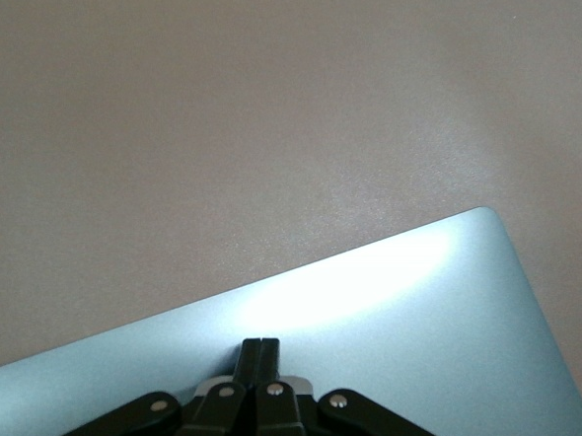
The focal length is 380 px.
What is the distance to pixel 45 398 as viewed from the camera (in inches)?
6.15

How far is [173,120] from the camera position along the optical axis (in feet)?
0.660

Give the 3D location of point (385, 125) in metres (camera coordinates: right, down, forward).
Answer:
(0.054, -0.053, 0.221)

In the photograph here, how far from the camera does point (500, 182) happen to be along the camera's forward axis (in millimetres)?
225

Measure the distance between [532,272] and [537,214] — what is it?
0.035 m

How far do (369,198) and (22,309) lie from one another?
0.575 feet

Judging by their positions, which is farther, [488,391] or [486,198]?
[486,198]

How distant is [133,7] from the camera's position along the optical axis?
21.4cm

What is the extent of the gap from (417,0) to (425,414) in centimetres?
24.7

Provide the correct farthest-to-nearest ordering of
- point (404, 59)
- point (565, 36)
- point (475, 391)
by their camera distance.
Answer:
point (565, 36) → point (404, 59) → point (475, 391)

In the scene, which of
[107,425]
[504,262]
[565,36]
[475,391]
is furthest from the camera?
[565,36]

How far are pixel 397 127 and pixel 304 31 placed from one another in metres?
0.081

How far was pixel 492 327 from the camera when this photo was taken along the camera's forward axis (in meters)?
0.197

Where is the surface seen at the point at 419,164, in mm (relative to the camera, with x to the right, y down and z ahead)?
(73, -31, 219)

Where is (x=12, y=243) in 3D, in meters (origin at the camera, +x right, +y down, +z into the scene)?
(-0.129, 0.012, 0.173)

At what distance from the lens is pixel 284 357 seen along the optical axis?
17.6cm

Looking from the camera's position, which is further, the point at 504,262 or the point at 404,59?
the point at 404,59

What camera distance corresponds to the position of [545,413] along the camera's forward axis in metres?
0.190

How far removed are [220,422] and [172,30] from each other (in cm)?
20.4

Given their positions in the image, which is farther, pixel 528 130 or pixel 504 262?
pixel 528 130

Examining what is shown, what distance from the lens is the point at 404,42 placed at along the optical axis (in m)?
0.239

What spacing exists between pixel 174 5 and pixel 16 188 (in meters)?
0.133

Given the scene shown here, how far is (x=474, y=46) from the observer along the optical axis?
9.75 inches
